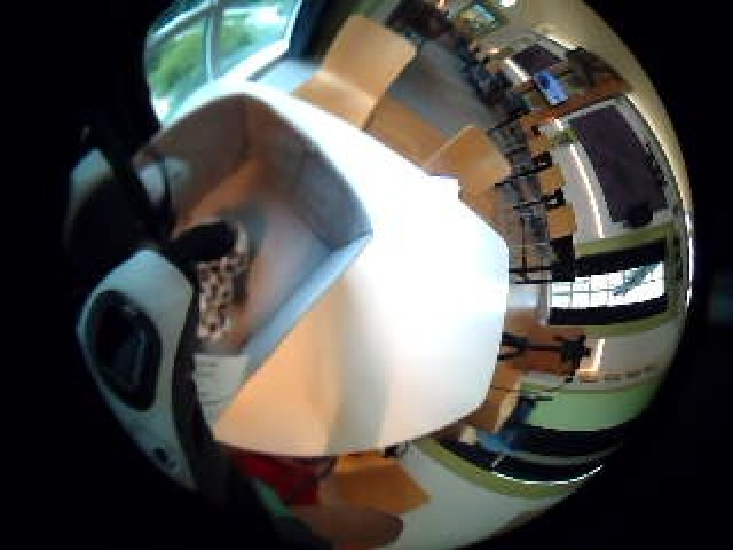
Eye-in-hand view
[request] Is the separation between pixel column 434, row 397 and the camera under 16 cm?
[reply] Nope.
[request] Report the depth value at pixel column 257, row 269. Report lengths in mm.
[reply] Somewhere near 250 mm.
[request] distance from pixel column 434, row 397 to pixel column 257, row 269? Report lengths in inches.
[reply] Roughly 21.5 in in a straight line.
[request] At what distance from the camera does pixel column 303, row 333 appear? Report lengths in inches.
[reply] It's 11.4 in away.
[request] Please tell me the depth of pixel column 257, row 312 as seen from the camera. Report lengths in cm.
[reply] Maybe 24.0 cm.
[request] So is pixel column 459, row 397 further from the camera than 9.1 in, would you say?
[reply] Yep.
